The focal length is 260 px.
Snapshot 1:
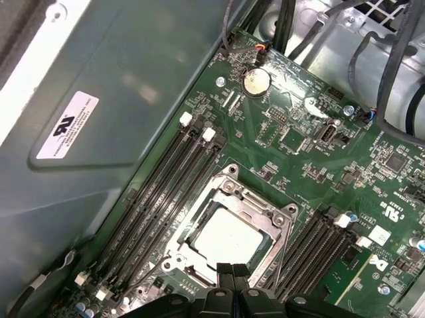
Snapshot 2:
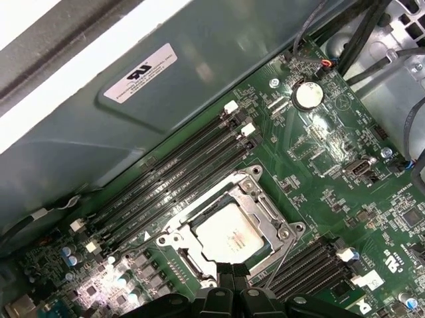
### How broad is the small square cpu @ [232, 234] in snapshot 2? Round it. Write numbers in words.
four centimetres

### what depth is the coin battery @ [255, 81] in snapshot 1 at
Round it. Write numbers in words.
twenty centimetres

